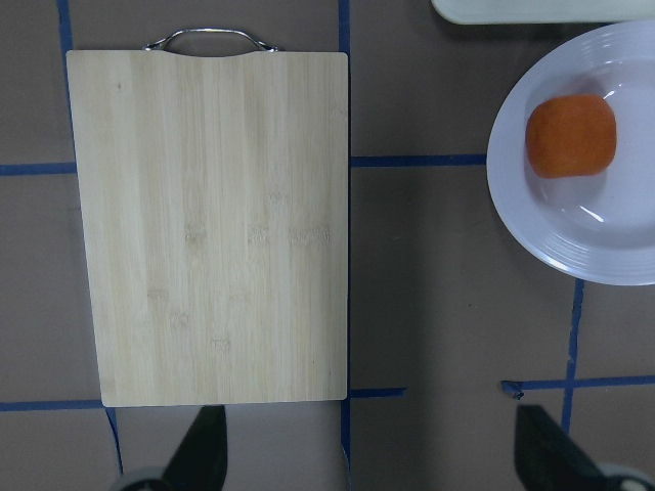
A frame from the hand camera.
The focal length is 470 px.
Prompt: Depth reading at the spot at (351, 262)? I need it in cm.
Response: roughly 46.5 centimetres

Prompt: Range to the spot at (457, 433)? I need it in cm.
Response: roughly 51.2 centimetres

Prompt: Is the spot at (226, 412) more distant from the camera than 30 centimetres?
Response: yes

Prompt: Estimate depth: the spot at (311, 126). I need it in cm.
Response: roughly 42.5 centimetres

Prompt: I need to know if the spot at (90, 286) is closer than 70 centimetres to the camera.
Response: yes

